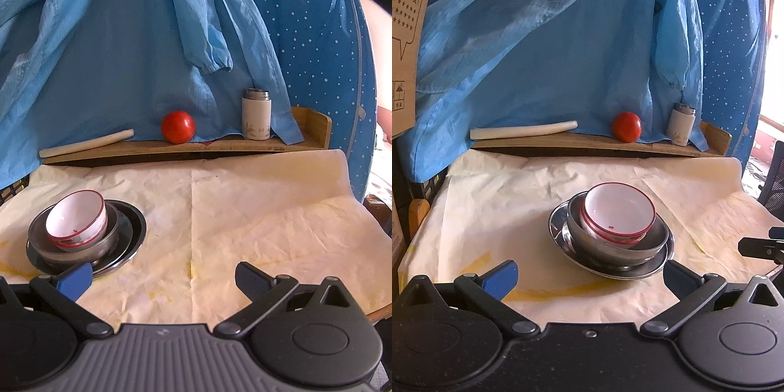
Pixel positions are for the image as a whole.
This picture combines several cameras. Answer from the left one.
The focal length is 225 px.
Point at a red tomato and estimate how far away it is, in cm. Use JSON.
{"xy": [179, 127], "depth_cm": 42.8}
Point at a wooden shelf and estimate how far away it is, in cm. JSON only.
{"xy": [191, 148], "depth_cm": 44.6}
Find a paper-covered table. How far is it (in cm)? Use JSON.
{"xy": [251, 223], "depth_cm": 32.8}
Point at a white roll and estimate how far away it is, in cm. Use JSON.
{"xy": [85, 143], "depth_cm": 47.8}
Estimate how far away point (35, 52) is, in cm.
24.8
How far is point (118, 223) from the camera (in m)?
0.281
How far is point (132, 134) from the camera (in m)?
0.502
